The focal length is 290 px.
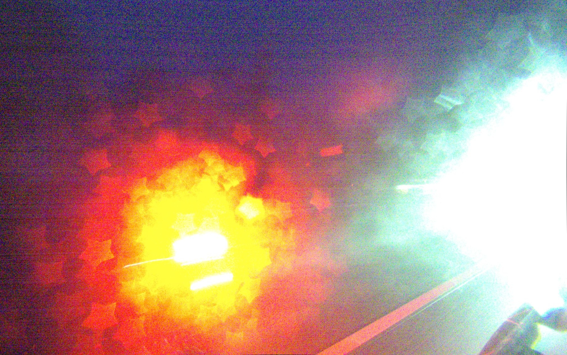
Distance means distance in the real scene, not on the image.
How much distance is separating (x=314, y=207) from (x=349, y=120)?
12.2 metres

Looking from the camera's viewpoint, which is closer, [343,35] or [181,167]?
[343,35]

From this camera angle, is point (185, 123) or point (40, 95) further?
point (185, 123)

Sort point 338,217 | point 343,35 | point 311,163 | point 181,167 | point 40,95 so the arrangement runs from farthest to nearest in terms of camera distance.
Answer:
point 40,95, point 338,217, point 181,167, point 311,163, point 343,35

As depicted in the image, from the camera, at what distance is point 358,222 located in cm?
930

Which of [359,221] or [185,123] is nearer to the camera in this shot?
[359,221]

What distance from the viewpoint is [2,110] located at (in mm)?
20671

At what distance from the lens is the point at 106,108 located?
22627mm

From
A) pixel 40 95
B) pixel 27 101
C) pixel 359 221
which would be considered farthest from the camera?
pixel 27 101

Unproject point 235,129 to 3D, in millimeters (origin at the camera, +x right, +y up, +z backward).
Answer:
(-4775, 4623, -31395)

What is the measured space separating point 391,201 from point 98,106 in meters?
21.8

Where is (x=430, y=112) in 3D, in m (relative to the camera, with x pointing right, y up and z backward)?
(24.27, 9.47, -47.29)

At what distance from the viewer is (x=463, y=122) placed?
4565 cm

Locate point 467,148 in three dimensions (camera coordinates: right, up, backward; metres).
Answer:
(30.09, 3.90, -46.94)

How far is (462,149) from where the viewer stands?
45183mm

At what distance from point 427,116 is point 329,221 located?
47.7 metres

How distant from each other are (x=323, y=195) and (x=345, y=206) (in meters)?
10.1

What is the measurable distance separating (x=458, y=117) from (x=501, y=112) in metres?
13.6

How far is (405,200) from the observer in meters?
17.4

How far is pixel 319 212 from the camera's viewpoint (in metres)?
11.7

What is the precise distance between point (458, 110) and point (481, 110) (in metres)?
2.95

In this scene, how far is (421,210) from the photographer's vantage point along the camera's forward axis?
12.7 meters

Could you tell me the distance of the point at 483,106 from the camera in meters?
43.1
